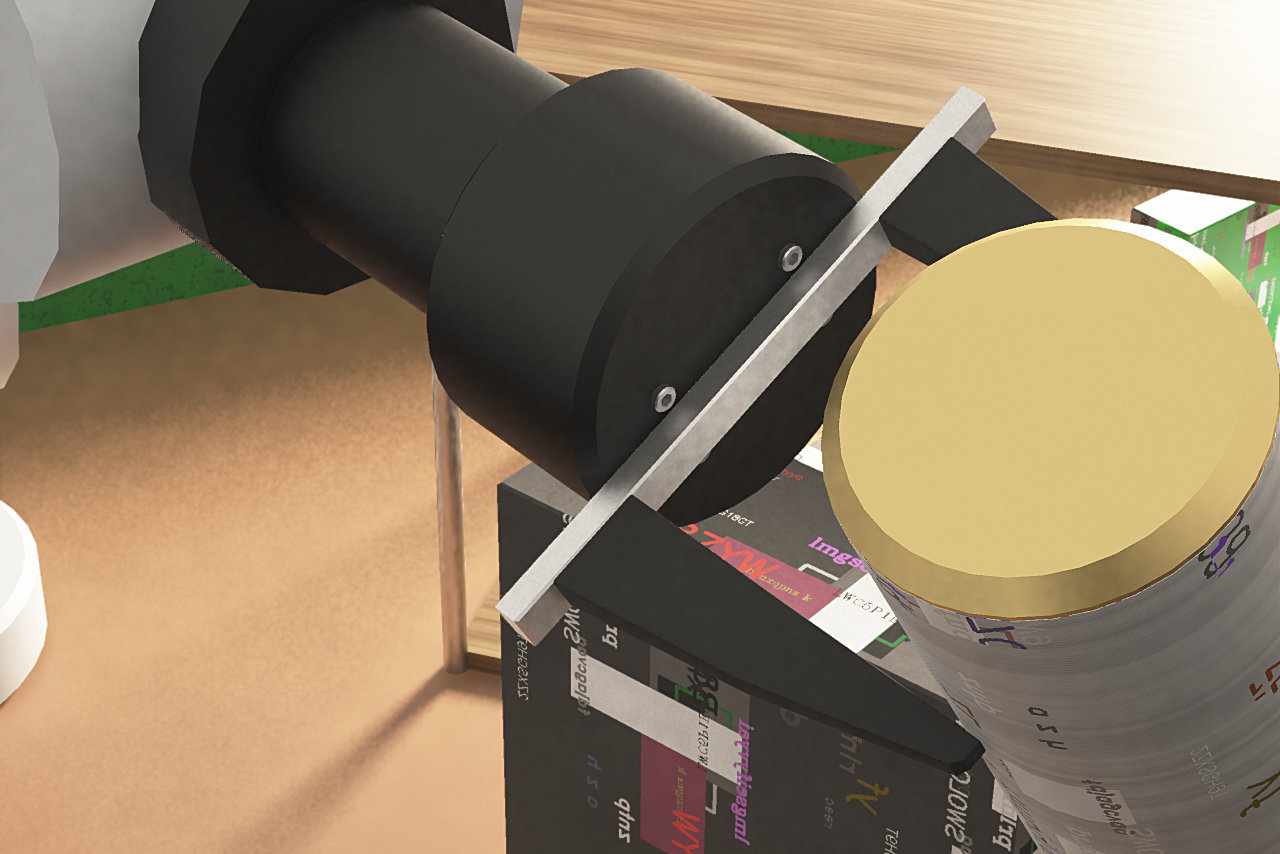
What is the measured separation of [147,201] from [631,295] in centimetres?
14.0

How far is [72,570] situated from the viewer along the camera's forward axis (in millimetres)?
1011

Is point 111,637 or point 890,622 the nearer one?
point 890,622

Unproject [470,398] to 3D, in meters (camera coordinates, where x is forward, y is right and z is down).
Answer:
(0.489, -0.031, -0.005)

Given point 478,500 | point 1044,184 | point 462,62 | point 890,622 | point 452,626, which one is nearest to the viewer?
point 462,62

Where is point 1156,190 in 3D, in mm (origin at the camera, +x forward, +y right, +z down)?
(1266, 241, -110)

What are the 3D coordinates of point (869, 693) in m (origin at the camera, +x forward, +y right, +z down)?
(0.433, 0.037, 0.043)

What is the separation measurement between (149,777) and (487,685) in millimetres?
122

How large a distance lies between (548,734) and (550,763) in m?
0.01

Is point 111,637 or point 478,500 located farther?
point 478,500

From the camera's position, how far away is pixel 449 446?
0.91 m

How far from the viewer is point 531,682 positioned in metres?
0.74

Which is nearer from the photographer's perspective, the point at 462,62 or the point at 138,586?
the point at 462,62

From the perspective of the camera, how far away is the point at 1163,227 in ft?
3.45

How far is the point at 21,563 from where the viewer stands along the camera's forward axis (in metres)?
0.95

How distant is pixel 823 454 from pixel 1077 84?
453 millimetres

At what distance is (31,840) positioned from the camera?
0.89m

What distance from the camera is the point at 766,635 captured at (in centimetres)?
44.5

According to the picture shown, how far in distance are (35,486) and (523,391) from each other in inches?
24.60

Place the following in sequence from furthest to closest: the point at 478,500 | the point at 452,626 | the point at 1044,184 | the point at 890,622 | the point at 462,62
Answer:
the point at 1044,184
the point at 478,500
the point at 452,626
the point at 890,622
the point at 462,62

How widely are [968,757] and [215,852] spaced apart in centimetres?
50.5

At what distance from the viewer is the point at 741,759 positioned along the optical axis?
27.47 inches

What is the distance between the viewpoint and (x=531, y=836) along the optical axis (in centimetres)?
77.4
